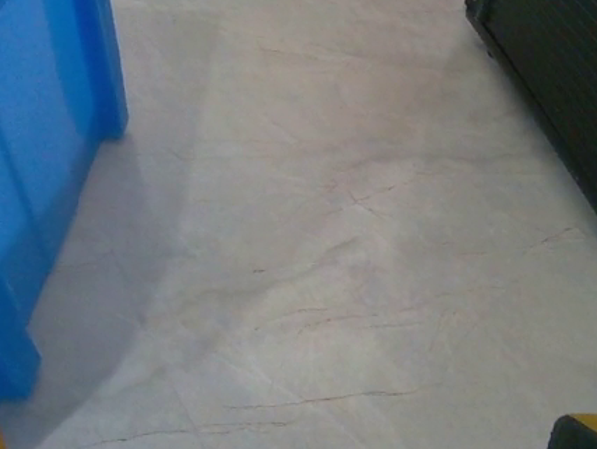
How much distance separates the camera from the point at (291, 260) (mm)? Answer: 224 millimetres
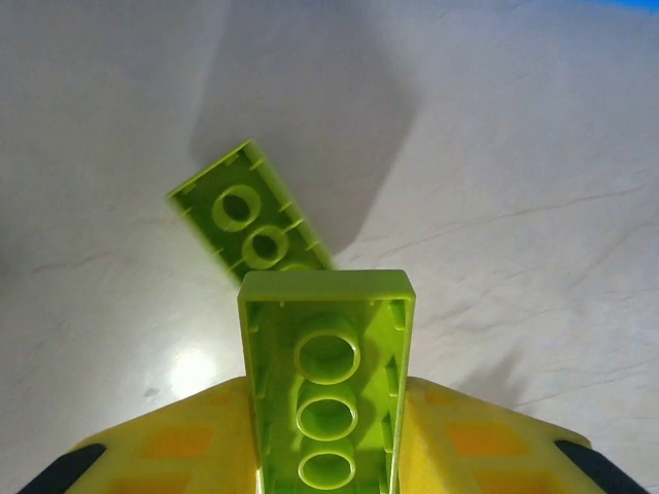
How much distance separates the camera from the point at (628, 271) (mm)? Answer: 192 millimetres
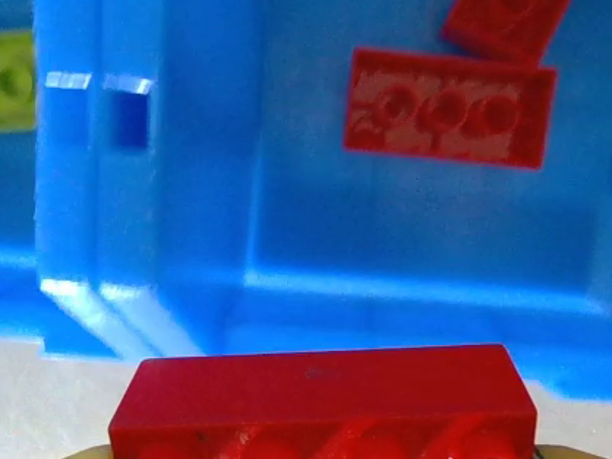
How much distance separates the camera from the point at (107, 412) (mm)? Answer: 229 millimetres
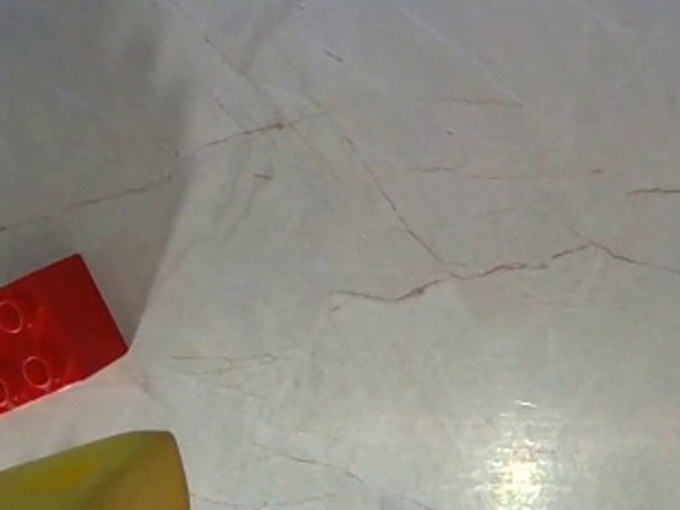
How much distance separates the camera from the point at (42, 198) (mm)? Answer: 255 millimetres
